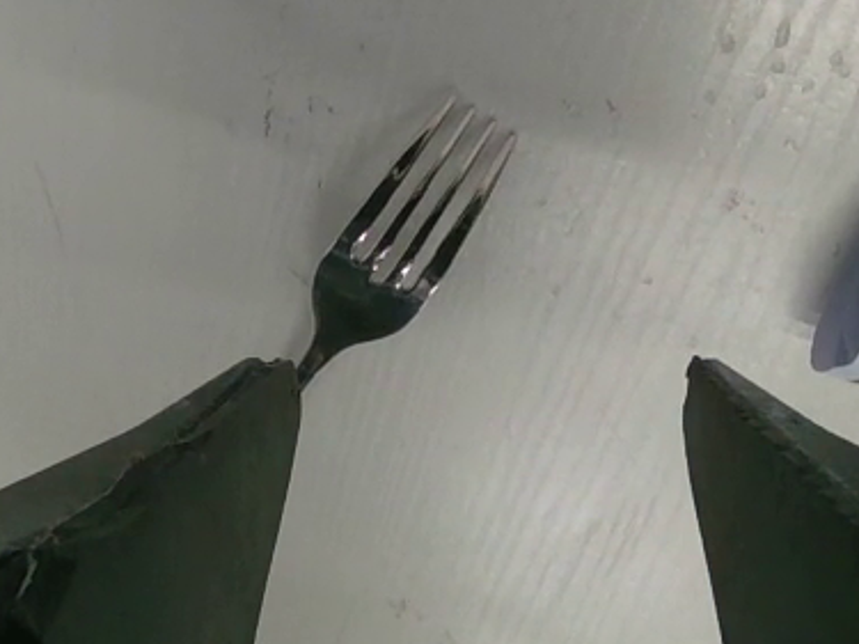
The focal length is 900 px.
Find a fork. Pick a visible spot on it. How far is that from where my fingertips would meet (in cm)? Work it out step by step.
Where the fingertips would meet: pixel (485, 379), depth ≈ 14.9 cm
Fork: pixel (399, 244), depth ≈ 19.1 cm
Forward = object depth - fingertip depth = 19.1 - 14.9 = 4.2 cm
Right of the fingertips ≈ -1.8 cm
Down from the fingertips ≈ -2.4 cm
Total distance = sqrt(forward^2 + right^2 + down^2) = sqrt(4.2^2 + (-1.8)^2 + (-2.4)^2) = 5.2 cm
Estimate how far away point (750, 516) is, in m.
0.110
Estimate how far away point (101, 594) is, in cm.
7.8
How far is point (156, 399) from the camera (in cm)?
22.2
